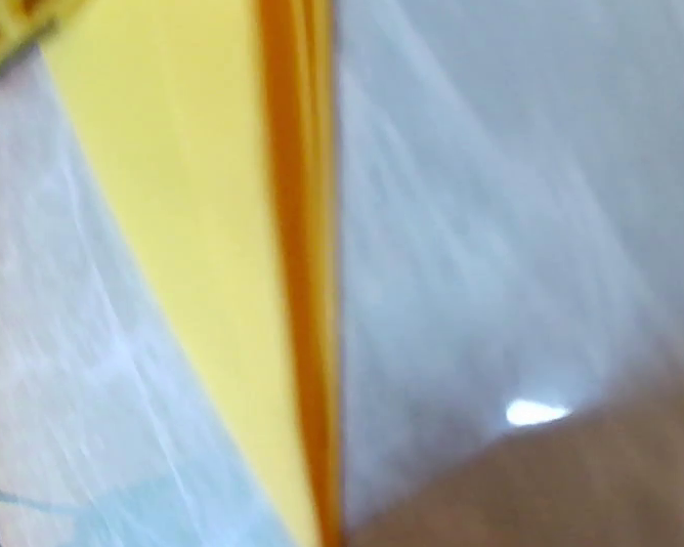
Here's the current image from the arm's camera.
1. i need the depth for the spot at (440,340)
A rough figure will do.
Depth: 3 in.
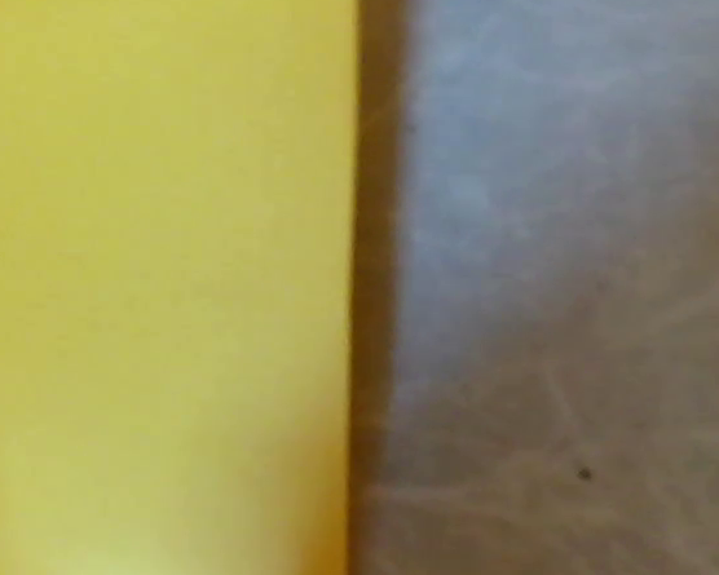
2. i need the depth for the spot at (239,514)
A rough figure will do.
Depth: 4 in.
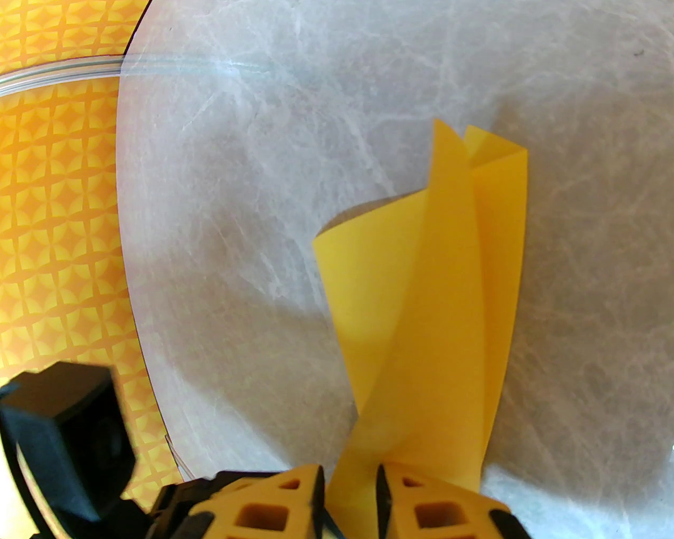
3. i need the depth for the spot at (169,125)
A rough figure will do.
Depth: 9 in.
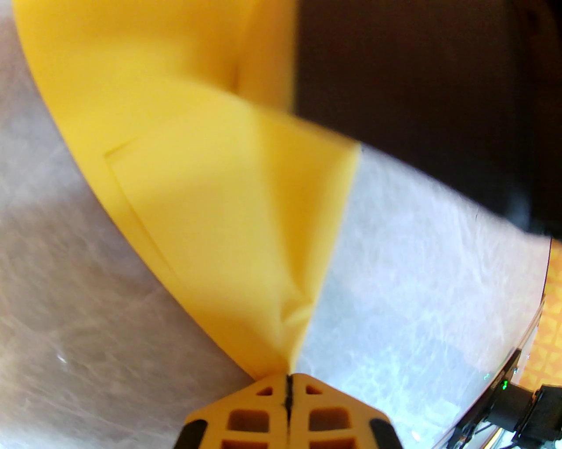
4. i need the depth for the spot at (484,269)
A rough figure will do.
Depth: 6 in.
